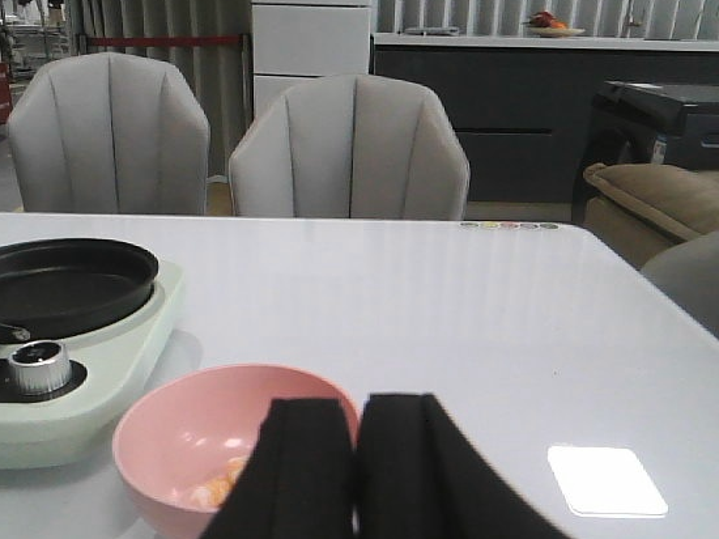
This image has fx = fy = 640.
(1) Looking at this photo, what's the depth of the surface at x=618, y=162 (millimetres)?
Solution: 1931
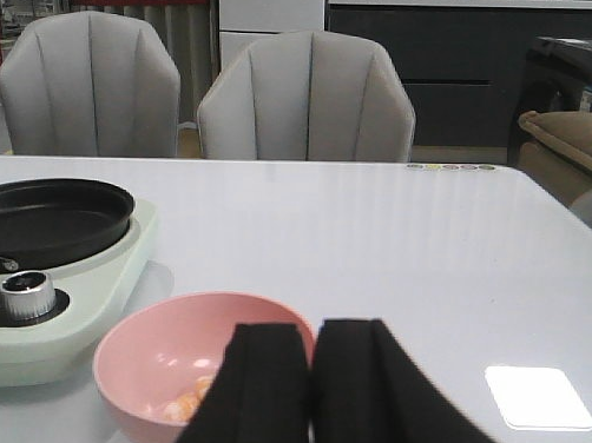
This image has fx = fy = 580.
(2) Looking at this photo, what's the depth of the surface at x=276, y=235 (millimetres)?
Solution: 652
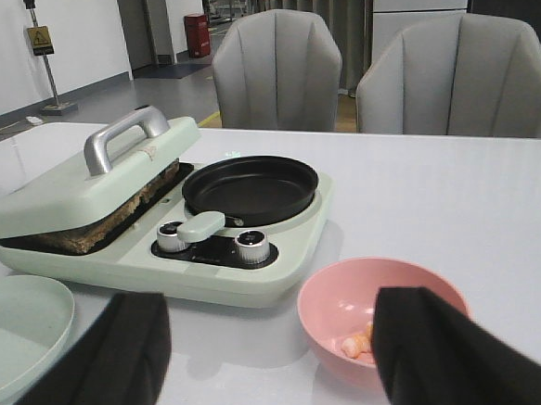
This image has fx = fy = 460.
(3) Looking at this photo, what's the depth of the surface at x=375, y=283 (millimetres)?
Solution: 422
